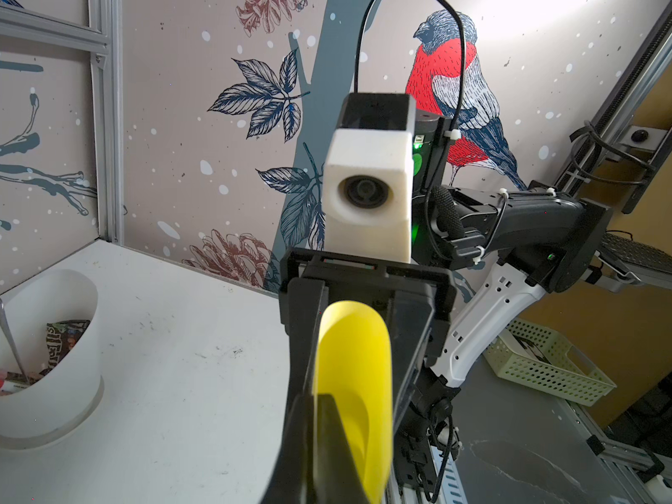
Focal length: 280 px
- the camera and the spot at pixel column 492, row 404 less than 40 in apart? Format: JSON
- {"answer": true}
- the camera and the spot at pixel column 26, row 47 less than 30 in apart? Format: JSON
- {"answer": true}
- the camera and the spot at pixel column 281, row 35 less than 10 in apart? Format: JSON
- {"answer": false}
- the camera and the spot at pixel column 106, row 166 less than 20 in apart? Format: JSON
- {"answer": false}
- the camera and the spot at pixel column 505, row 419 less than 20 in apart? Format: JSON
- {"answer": false}
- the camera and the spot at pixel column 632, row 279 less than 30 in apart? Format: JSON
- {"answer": true}
